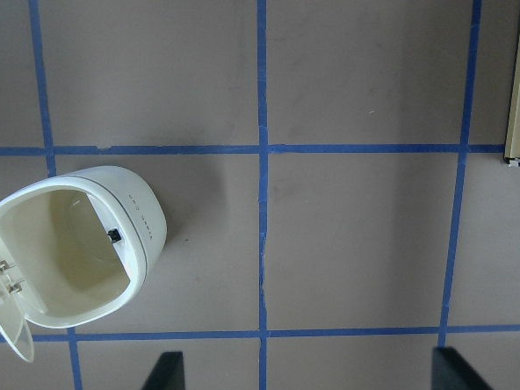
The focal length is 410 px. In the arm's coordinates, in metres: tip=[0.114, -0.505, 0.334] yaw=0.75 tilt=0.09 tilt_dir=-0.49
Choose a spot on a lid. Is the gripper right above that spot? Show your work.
Lid: at (8, 318)
Spot straight below the gripper: (277, 210)
Offset right in the image ≈ -0.223 m
Offset up in the image ≈ -0.052 m
Image right, in the arm's axes = (cos(yaw), sin(yaw)) = (cos(0.75), sin(0.75)) = (0.732, 0.682)
Image up, in the arm's axes = (-sin(yaw), cos(yaw)) = (-0.682, 0.732)
Move = offset right * image right + offset up * image up = -0.223 * (0.732, 0.682) + (-0.052) * (-0.682, 0.732) = (-0.128, -0.190) m
Target = tip + move = (0.114, -0.505) + (-0.128, -0.190) = (-0.014, -0.695) m
Distance to move = sqrt((-0.128)^2 + (-0.190)^2) = 0.229 m
Lined up (within 0.02 m)? 0.229 >= 0.02, so no
